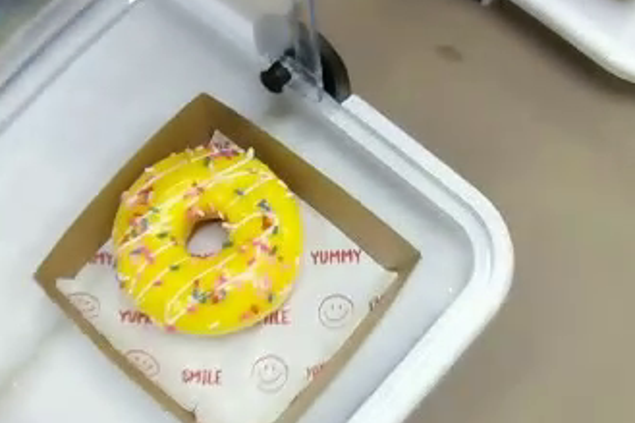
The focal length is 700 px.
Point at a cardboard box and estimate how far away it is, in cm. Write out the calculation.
Pixel: (205, 116)
Edge pixels: (113, 178), (338, 369)
Size in pixels = sqrt((338 - 113)^2 + (369 - 178)^2) = 295 px
Physical size ≈ 14.7 cm
Depth = focal length * physical size / size in pixels = 700 * 14.7 / 295 = 34.9 cm
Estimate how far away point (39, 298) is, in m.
0.354
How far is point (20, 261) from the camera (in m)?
0.359
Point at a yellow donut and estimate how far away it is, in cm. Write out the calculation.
Pixel: (209, 296)
Edge pixels: (114, 253), (300, 229)
Size in pixels = sqrt((300 - 114)^2 + (253 - 229)^2) = 188 px
Physical size ≈ 9.1 cm
Depth = focal length * physical size / size in pixels = 700 * 9.1 / 188 = 33.9 cm
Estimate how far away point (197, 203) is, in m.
0.333
